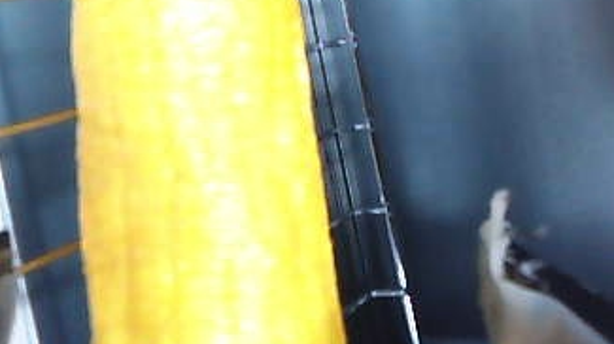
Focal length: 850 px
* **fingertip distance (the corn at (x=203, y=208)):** 0.019 m.
